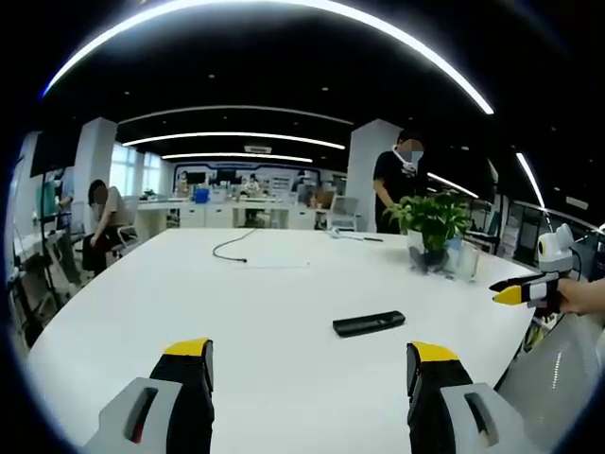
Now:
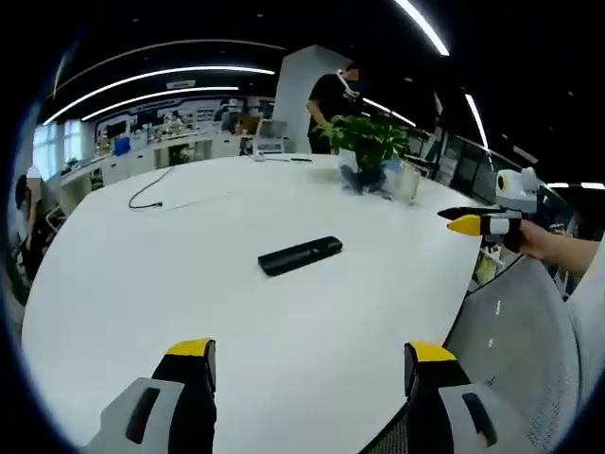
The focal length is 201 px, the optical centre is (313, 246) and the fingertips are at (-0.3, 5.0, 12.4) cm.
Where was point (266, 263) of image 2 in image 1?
[339, 326]
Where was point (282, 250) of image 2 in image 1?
[353, 318]
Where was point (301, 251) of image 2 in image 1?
[369, 320]
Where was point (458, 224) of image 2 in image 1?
[503, 296]
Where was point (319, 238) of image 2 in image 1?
[386, 312]
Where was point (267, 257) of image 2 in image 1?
[341, 322]
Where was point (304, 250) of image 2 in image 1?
[372, 320]
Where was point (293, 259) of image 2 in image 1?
[362, 326]
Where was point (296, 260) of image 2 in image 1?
[365, 327]
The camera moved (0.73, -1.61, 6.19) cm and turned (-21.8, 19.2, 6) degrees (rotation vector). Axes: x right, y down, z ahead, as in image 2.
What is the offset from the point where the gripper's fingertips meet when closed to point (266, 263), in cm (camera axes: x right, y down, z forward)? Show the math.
Same point in image 1: (339, 326)
Lens distortion: too large to triangulate
Estimated depth ~ 28.8 cm
Right of the camera ~ -6.9 cm
Down from the camera ~ 2.5 cm
From the fingertips = (right, down, depth) - fingertips = (-6.9, 2.5, 28.8) - (-0.3, 5.0, 12.4) = (-6.6, -2.5, 16.4) cm
Is that point where the fingertips would close? no
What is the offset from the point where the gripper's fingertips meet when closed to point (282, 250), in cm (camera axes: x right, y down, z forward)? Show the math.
Same point in image 1: (353, 318)
Lens distortion: too large to triangulate
Estimated depth ~ 32.0 cm
Right of the camera = (x - centre x) * depth / focal length = (282 - 313) * 32.0 / 201 = -4.9 cm
Down from the camera = (y - centre y) * depth / focal length = (250 - 246) * 32.0 / 201 = 0.6 cm
From the fingertips = (right, down, depth) - fingertips = (-4.9, 0.6, 32.0) - (-0.3, 5.0, 12.4) = (-4.6, -4.4, 19.6) cm
Is that point where the fingertips would close? no
